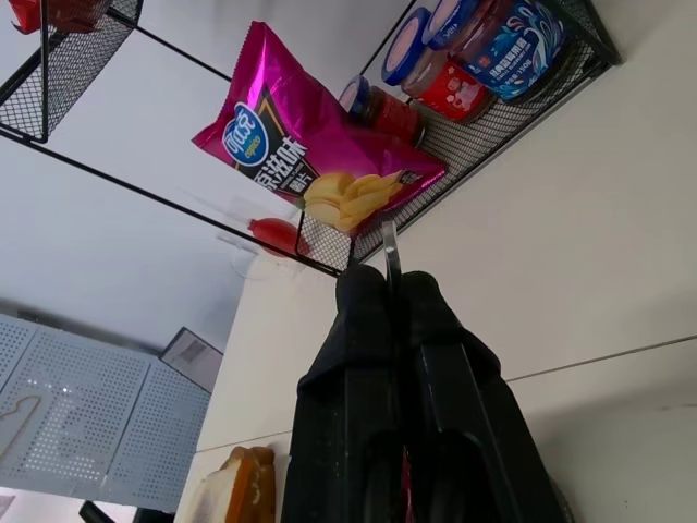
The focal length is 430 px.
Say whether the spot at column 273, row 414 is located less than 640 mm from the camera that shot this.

Yes.

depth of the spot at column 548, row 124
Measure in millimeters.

271 mm.

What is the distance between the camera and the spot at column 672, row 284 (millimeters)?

170 mm.

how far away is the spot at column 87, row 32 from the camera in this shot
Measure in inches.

13.0 in.

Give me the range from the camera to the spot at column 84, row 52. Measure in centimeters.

34.6 cm.

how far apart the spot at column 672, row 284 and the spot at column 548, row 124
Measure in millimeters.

140 mm.

